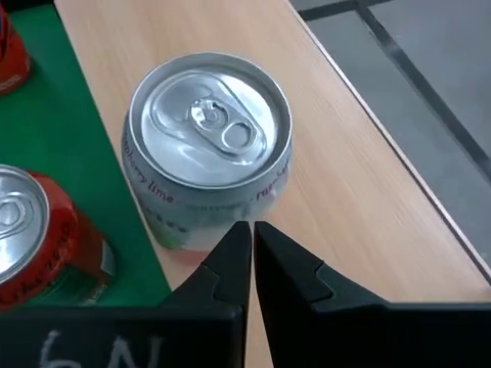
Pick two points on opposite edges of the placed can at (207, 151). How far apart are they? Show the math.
True size ≈ 6.5 cm
Edge pixels: (123, 151), (291, 151)
Apparent size = 291 − 123 = 168 px
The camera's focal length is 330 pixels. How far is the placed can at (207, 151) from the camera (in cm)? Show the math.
Depth = focal length × true size / apparent size = 330 × 6.5 / 168 = 12.8 cm
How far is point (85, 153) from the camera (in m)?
0.276
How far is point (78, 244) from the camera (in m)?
0.160
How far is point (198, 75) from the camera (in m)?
0.132
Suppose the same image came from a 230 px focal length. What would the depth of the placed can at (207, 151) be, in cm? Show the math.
Depth = focal length × true size / apparent size = 230 × 6.5 / 168 = 8.9 cm
